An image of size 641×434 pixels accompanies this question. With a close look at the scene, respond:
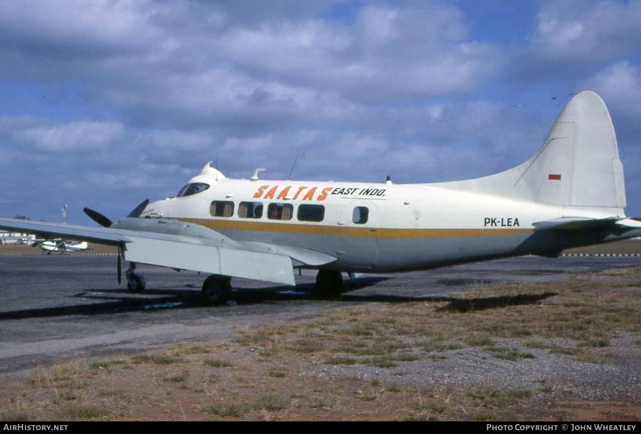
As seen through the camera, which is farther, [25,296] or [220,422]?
[25,296]

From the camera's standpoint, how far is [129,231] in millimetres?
20266

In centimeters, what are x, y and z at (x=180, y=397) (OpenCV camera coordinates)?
(-174, 225, 875)

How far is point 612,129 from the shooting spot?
1852 cm

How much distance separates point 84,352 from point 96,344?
3.14 feet

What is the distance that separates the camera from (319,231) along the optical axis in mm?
21531

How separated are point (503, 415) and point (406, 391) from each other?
61.2 inches

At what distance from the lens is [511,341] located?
13078 mm

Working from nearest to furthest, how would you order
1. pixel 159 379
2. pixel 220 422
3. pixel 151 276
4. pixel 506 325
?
pixel 220 422 < pixel 159 379 < pixel 506 325 < pixel 151 276

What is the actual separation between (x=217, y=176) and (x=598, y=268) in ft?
75.9

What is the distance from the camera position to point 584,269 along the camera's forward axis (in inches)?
1447

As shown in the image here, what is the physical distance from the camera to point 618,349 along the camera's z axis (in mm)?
12195

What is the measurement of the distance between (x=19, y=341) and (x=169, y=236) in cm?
706

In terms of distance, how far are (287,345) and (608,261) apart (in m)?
41.4

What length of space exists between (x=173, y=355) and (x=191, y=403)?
3557 millimetres

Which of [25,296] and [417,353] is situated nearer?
[417,353]

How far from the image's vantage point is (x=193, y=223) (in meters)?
23.0

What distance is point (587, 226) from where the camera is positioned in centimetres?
1797

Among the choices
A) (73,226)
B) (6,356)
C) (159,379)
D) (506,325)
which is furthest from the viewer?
(73,226)

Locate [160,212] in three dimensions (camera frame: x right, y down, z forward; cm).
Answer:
(-545, -17, 2388)

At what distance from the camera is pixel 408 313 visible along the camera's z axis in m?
17.7

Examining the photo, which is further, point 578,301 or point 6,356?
point 578,301

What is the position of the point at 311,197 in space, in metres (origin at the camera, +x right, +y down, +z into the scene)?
(-0.28, -0.60, 21.95)
